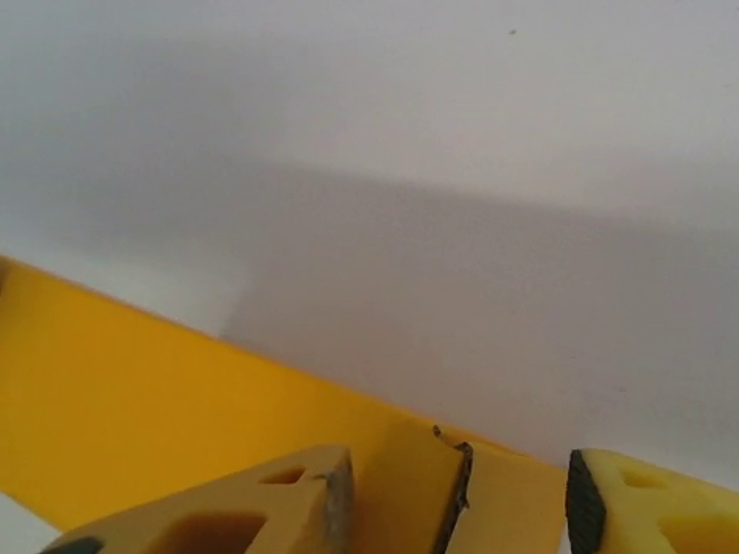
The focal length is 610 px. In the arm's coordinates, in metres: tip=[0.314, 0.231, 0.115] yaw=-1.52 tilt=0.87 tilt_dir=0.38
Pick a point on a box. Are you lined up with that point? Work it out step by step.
Box: pixel (131, 388)
Going straight down, the gripper lands at: (469, 485)
Error right in the image ≈ -0.076 m
Error up in the image ≈ 0.019 m
Image right, in the arm's axes = (cos(yaw), sin(yaw)) = (cos(-1.52), sin(-1.52)) = (0.051, -0.999)
Image up, in the arm's axes = (-sin(yaw), cos(yaw)) = (0.999, 0.051)
Move = error right * image right + error up * image up = -0.076 * (0.051, -0.999) + 0.019 * (0.999, 0.051) = (0.015, 0.077) m
New position = tip + move = (0.314, 0.231) + (0.015, 0.077) = (0.329, 0.308) m
Distance to move = sqrt(0.015^2 + 0.077^2) = 0.078 m
Lined up (within 0.02 m)? 0.078 >= 0.02, so no
